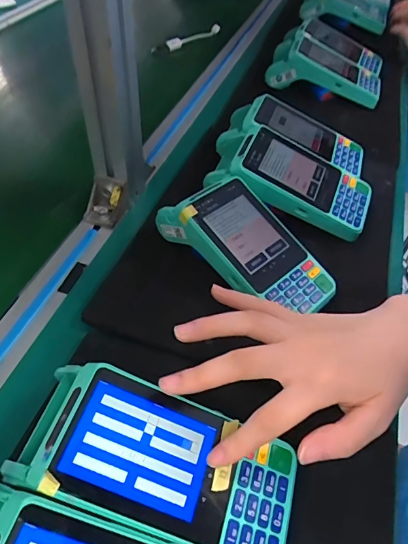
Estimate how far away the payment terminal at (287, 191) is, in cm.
42.9
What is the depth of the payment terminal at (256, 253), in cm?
37.2
